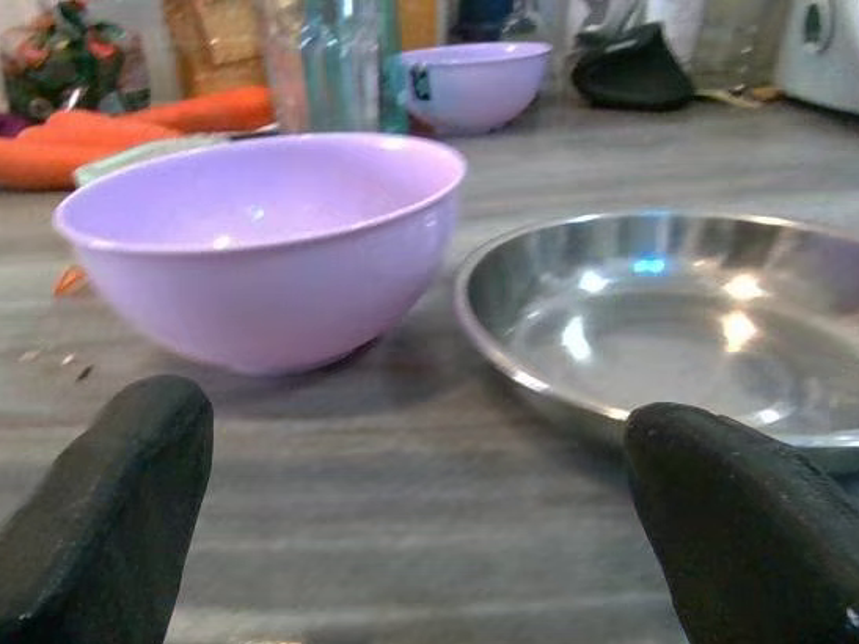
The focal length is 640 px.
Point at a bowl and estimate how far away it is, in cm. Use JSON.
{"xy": [264, 245], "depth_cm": 16.9}
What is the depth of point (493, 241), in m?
0.25
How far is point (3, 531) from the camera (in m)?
0.06
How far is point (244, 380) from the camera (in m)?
0.23
